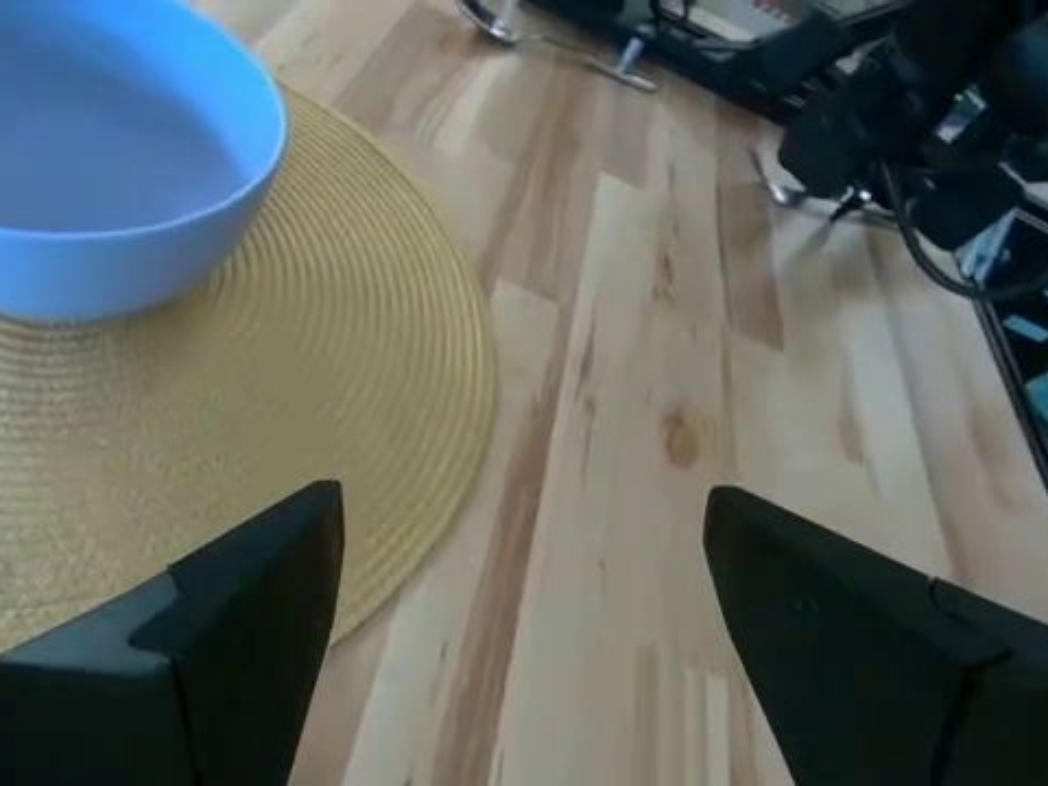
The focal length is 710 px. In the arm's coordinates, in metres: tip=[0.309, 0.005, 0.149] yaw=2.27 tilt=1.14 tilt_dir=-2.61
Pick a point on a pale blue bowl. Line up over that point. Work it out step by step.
Pale blue bowl: pixel (29, 140)
Spot straight below the gripper: (336, 783)
Gap right in the image ≈ -0.167 m
Gap up in the image ≈ 0.211 m
Image right, in the arm's axes = (cos(yaw), sin(yaw)) = (cos(2.27), sin(2.27)) = (-0.644, 0.765)
Image up, in the arm's axes = (-sin(yaw), cos(yaw)) = (-0.765, -0.644)
Move = gap right * image right + gap up * image up = -0.167 * (-0.644, 0.765) + 0.211 * (-0.765, -0.644) = (-0.054, -0.264) m
Goal = tip + move = (0.309, 0.005) + (-0.054, -0.264) = (0.255, -0.259) m
Length of the move = sqrt((-0.054)^2 + (-0.264)^2) = 0.269 m
Already lined up (within 0.02 m)? 0.269 >= 0.02, so no
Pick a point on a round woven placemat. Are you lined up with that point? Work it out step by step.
Round woven placemat: pixel (16, 459)
Spot straight below the gripper: (336, 783)
Gap right in the image ≈ -0.122 m
Gap up in the image ≈ 0.084 m
Image right, in the arm's axes = (cos(yaw), sin(yaw)) = (cos(2.27), sin(2.27)) = (-0.644, 0.765)
Image up, in the arm's axes = (-sin(yaw), cos(yaw)) = (-0.765, -0.644)
Move = gap right * image right + gap up * image up = -0.122 * (-0.644, 0.765) + 0.084 * (-0.765, -0.644) = (0.014, -0.147) m
Goal = tip + move = (0.309, 0.005) + (0.014, -0.147) = (0.323, -0.142) m
Length of the move = sqrt(0.014^2 + (-0.147)^2) = 0.148 m
Lined up (within 0.02 m)? 0.148 >= 0.02, so no
